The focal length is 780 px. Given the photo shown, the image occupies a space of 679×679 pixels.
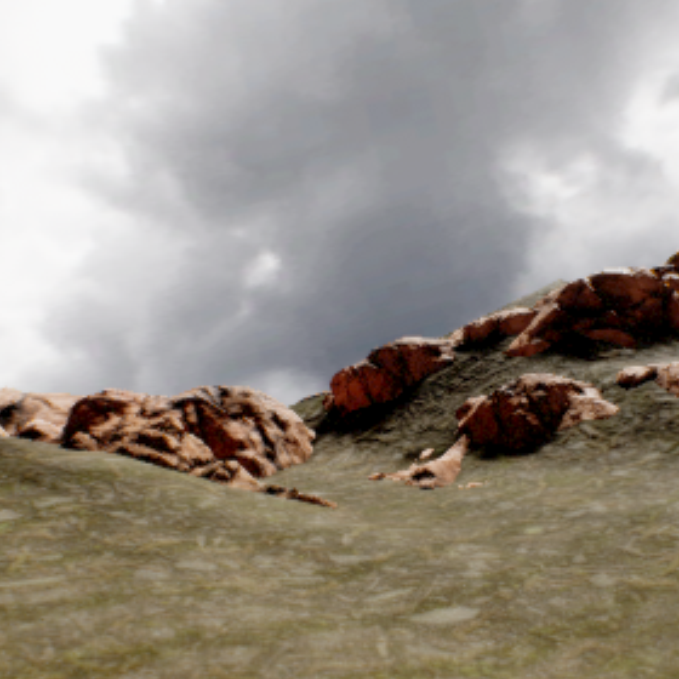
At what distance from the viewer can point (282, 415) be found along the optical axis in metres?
43.2

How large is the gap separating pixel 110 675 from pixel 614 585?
1111cm

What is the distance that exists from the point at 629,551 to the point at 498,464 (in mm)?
12738

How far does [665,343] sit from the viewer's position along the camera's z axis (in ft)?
131

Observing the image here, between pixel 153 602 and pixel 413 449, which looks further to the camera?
pixel 413 449

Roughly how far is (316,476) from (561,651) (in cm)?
2311

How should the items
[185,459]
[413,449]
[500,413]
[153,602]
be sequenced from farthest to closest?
1. [413,449]
2. [500,413]
3. [185,459]
4. [153,602]

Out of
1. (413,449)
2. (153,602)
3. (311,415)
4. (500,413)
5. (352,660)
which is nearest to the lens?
(352,660)

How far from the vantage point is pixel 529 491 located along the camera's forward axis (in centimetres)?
2775

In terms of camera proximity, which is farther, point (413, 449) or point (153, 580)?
point (413, 449)

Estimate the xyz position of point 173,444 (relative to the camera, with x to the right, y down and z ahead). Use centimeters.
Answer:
(-657, 450, 3262)

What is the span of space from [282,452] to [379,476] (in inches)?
312

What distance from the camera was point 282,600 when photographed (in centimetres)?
1787

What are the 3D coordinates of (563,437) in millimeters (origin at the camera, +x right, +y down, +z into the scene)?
(9843, 4395, 32504)

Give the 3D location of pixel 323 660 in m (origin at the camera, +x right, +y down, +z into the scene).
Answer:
(-0.22, 5.97, 14.09)

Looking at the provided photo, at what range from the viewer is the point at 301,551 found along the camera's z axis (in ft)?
71.4

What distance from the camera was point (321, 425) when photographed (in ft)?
159

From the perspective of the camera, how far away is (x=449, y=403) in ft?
137

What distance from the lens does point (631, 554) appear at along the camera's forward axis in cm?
1918

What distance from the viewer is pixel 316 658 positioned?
14.2m

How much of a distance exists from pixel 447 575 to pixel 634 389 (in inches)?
715

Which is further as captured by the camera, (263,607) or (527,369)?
(527,369)

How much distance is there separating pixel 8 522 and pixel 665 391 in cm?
2549
